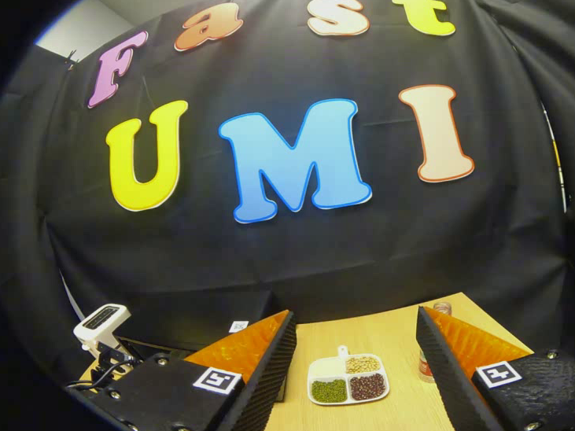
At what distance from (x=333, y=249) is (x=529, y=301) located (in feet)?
2.271

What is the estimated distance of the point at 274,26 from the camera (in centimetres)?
49.8

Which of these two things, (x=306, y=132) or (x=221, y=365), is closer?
(x=221, y=365)

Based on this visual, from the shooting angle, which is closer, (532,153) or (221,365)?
(221,365)

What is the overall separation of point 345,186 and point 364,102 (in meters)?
0.233

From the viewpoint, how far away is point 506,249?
0.492 m

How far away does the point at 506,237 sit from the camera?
0.491 meters

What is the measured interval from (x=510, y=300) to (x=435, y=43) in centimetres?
92.1

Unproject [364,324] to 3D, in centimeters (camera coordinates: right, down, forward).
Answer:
(18.7, 33.1, 58.5)

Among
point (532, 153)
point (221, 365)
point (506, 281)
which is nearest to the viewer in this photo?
point (221, 365)

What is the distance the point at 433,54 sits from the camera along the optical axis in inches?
18.01

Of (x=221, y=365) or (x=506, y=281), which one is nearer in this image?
(x=221, y=365)

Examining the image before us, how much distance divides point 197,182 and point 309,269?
1.206 ft

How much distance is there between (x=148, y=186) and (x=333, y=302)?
0.605 metres

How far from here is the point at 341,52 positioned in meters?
0.496

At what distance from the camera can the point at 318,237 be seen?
0.586 m

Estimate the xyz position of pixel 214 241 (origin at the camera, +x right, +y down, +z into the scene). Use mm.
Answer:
(-189, 73, 619)

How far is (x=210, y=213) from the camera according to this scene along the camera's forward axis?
0.605 metres

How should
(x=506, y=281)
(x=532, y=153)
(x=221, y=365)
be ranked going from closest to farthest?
1. (x=221, y=365)
2. (x=532, y=153)
3. (x=506, y=281)

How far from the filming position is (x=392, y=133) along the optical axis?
20.37 inches

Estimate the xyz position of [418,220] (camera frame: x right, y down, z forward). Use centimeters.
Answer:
(31.2, 1.6, 54.6)

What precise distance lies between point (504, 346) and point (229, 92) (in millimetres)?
675

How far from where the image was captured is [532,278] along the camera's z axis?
1.529ft
